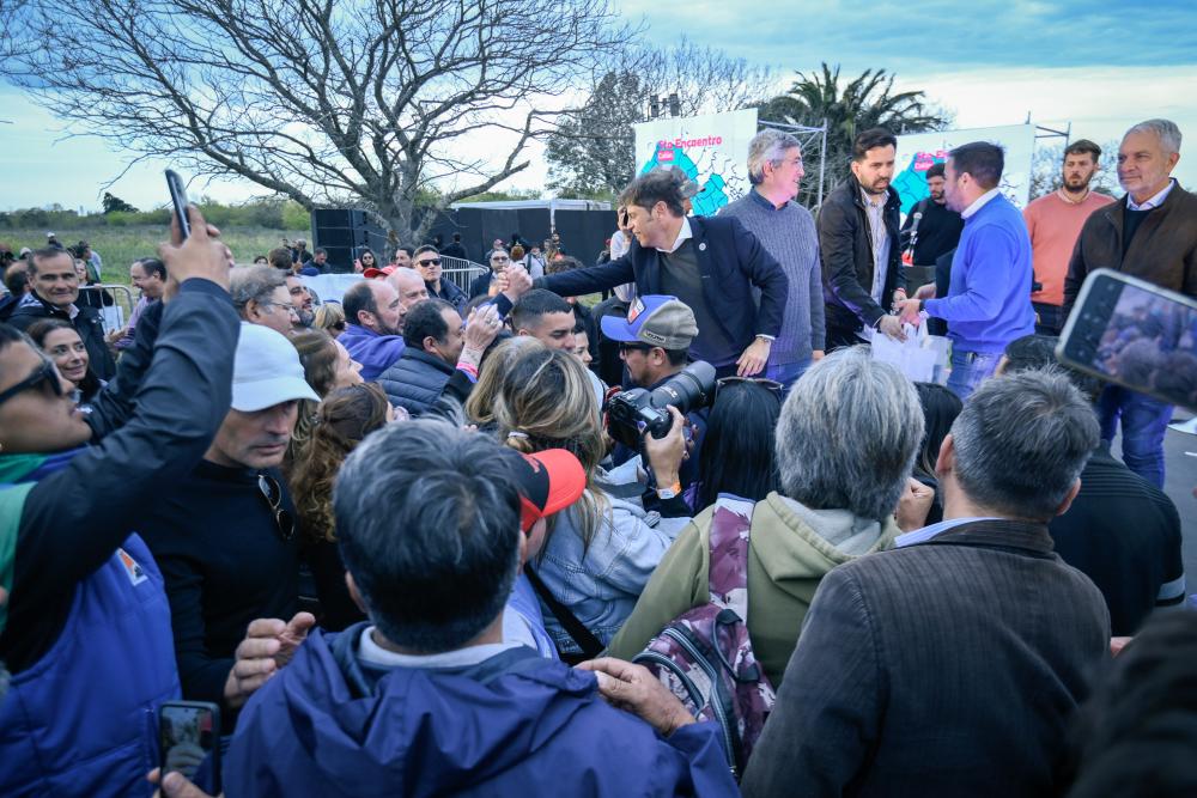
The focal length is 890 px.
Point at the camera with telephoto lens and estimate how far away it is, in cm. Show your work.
Position in the image: (658, 403)
Endpoints: (608, 431), (714, 375)
Size in the image = √((714 − 608)² + (431 − 375)²) = 120 px
True size ≈ 26.9 cm
Distance = focal length × true size / size in the image = 890 × 26.9 / 120 = 199.5 cm
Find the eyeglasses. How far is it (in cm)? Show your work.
Position in the image: (755, 381)
Endpoints: (715, 382), (784, 387)
Size in the image = √((784 − 715)² + (387 − 382)²) = 69 px
True size ≈ 17.2 cm
Distance = focal length × true size / size in the image = 890 × 17.2 / 69 = 221.9 cm
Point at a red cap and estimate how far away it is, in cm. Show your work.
Position in the image: (548, 485)
Endpoints: (520, 524), (571, 454)
Size in the image = √((571 − 520)² + (524 − 454)²) = 87 px
True size ≈ 14.6 cm
Distance = focal length × true size / size in the image = 890 × 14.6 / 87 = 149.4 cm
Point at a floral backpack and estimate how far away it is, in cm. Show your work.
Position in the image: (718, 644)
Endpoints: (723, 495), (733, 771)
Size in the image = √((733 − 723)² + (771 − 495)²) = 276 px
True size ≈ 42.1 cm
Distance = focal length × true size / size in the image = 890 × 42.1 / 276 = 135.8 cm
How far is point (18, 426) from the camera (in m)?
1.254
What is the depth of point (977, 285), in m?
3.114
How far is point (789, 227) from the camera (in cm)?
333.3
